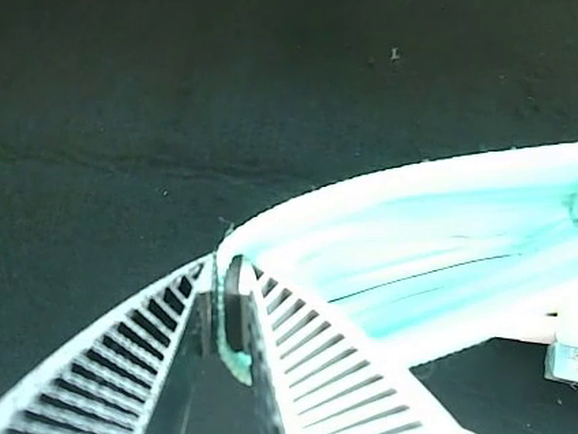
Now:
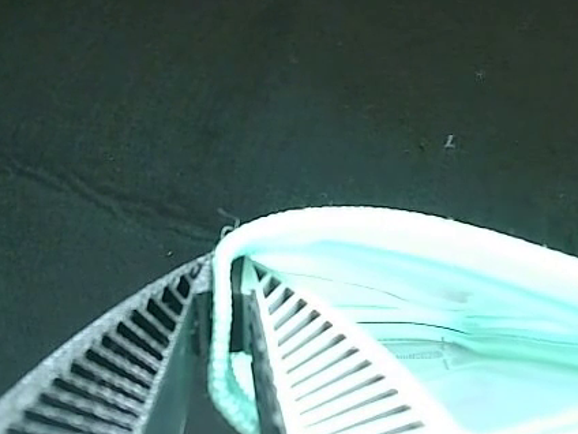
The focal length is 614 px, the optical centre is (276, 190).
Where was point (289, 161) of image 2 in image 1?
[257, 100]
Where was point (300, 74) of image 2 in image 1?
[255, 29]
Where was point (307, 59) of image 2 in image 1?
[259, 16]
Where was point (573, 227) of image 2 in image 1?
[517, 99]
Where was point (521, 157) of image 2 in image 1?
[460, 54]
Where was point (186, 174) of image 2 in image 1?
[169, 128]
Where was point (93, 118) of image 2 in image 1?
[82, 100]
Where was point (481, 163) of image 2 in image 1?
[426, 65]
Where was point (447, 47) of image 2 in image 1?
out of view
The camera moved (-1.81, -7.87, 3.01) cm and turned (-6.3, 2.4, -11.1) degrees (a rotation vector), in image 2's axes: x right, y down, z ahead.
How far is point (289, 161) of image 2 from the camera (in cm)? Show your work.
Match in image 1: (257, 100)
Lens distortion: small
Corrected for the turn = (257, 100) rotated by (6.3, -2.4, 11.1) degrees = (255, 25)
Disparity in y = 25 - 161 = -136 px
Pixels from centre = 25 - 190 = -165 px
Depth = (focal length * move down - pixels from centre * move ahead) / disparity = (614 * (-7.87) - (-165) * 3.01) / (-136) = (-4832.18 - (-496.65)) / (-136) = -4335.53 / (-136) = 31.9 cm
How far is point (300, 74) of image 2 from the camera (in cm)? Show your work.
Match in image 1: (255, 29)
Lens distortion: small
Corrected for the turn = (255, 29) rotated by (6.3, -2.4, 11.1) degrees = (267, -49)
Disparity in y = -49 - 74 = -123 px
Pixels from centre = -49 - 190 = -239 px
Depth = (focal length * move down - pixels from centre * move ahead) / disparity = (614 * (-7.87) - (-239) * 3.01) / (-123) = (-4832.18 - (-719.39)) / (-123) = -4112.79 / (-123) = 33.4 cm
